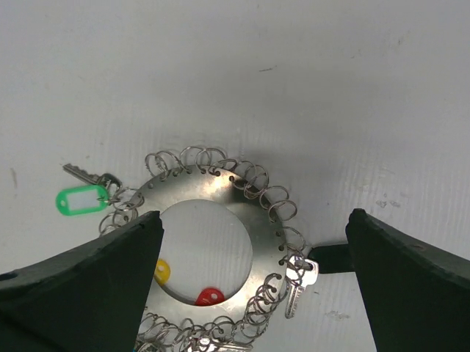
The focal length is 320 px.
If a divider is placed between the green-tagged key near column 80, row 199 and the red key near column 211, row 296, on which side of it in the image does the green-tagged key near column 80, row 199 end up, right or left? left
Which direction, right or left as seen by the camera, moves the green-tagged key near column 80, row 199 horizontally farther from the red key near column 211, row 296? left
